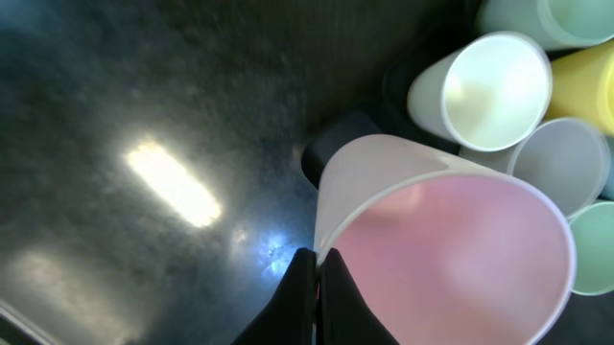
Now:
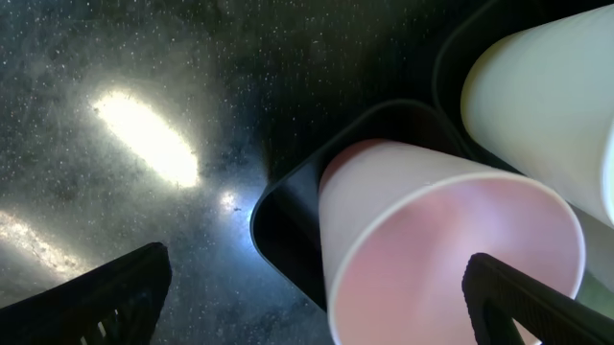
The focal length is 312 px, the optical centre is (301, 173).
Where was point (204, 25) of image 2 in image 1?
[264, 70]
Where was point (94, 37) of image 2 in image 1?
[207, 78]
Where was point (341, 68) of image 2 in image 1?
[336, 91]
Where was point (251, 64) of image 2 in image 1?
[288, 90]
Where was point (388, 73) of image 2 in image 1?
[363, 93]
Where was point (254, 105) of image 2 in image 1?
[289, 112]
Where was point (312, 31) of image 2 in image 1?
[320, 71]
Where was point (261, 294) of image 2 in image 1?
[292, 231]
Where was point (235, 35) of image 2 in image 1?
[279, 75]
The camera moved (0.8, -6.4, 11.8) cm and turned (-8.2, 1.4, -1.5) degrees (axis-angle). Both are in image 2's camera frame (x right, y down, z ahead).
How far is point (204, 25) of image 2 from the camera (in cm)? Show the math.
In image 1: (264, 70)
Lens distortion: small
Without the rotation = (264, 70) rotated by (8.2, -1.4, 1.5) degrees = (257, 16)
Parallax in x = 257 - 204 = 53 px
Pixels from centre = 257 - 301 = -44 px
Depth = (focal length * move right - pixels from centre * move ahead) / parallax = (312 * 0.8 - (-44) * 11.8) / 53 = (249.6 - (-519.2)) / 53 = 768.8 / 53 = 14.5 cm
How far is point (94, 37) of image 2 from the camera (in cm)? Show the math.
In image 1: (207, 78)
Lens distortion: small
Without the rotation = (207, 78) rotated by (8.2, -1.4, 1.5) degrees = (196, 23)
Parallax in x = 196 - 94 = 102 px
Pixels from centre = 196 - 301 = -105 px
Depth = (focal length * move right - pixels from centre * move ahead) / parallax = (312 * 0.8 - (-105) * 11.8) / 102 = (249.6 - (-1239)) / 102 = 1488.6 / 102 = 14.6 cm
